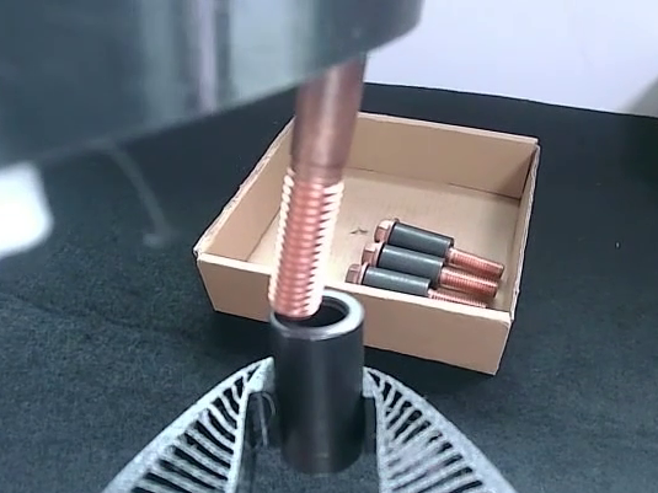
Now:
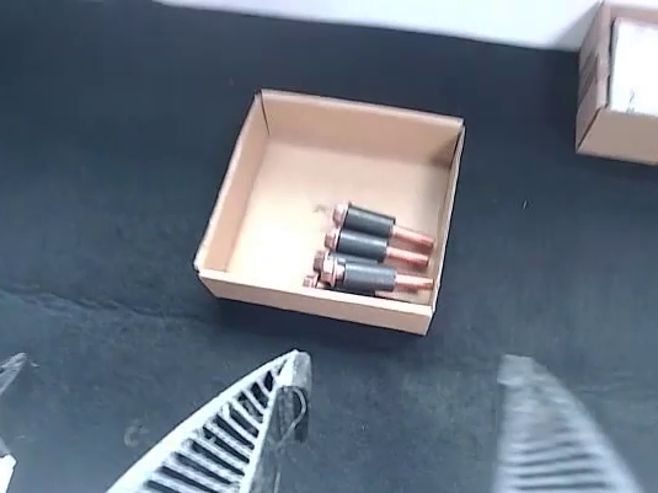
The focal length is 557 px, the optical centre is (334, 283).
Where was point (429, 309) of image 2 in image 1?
[506, 317]
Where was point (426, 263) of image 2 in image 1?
[493, 293]
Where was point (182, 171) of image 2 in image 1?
[204, 190]
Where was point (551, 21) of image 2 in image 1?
[629, 80]
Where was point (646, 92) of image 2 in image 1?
out of view
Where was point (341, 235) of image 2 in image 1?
[383, 250]
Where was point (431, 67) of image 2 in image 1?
[493, 122]
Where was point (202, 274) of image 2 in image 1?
[202, 259]
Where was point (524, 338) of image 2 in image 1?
[640, 393]
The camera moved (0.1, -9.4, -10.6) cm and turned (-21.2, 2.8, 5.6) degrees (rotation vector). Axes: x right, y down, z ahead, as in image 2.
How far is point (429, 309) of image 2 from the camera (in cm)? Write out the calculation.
Same point in image 1: (506, 317)
Lens distortion: small
Corrected for the turn = (506, 317) rotated by (21.2, -2.8, -5.6) degrees = (477, 90)
Parallax in y = 90 - 309 = -219 px
Pixels from centre = 90 - 283 = -193 px
Depth = (focal length * move down - pixels from centre * move ahead) / parallax = (557 * (-9.4) - (-193) * (-10.6)) / (-219) = (-5235.8 - 2045.8) / (-219) = -7281.6 / (-219) = 33.2 cm
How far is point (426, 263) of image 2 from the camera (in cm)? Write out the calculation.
Same point in image 1: (493, 293)
Lens distortion: small
Corrected for the turn = (493, 293) rotated by (21.2, -2.8, -5.6) degrees = (463, 64)
Parallax in y = 64 - 263 = -199 px
Pixels from centre = 64 - 283 = -219 px
Depth = (focal length * move down - pixels from centre * move ahead) / parallax = (557 * (-9.4) - (-219) * (-10.6)) / (-199) = (-5235.8 - 2321.4) / (-199) = -7557.2 / (-199) = 38.0 cm
